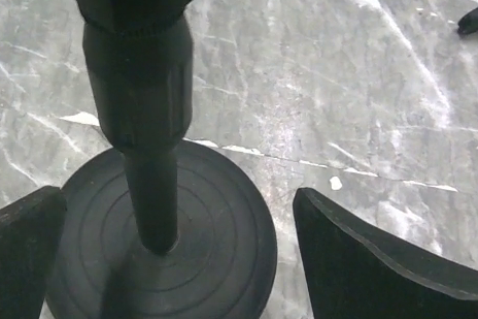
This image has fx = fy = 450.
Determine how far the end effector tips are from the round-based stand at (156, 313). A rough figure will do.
About 73 mm.

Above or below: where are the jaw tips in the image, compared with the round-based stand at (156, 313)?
Above.

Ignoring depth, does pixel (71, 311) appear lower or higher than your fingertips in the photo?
Lower.

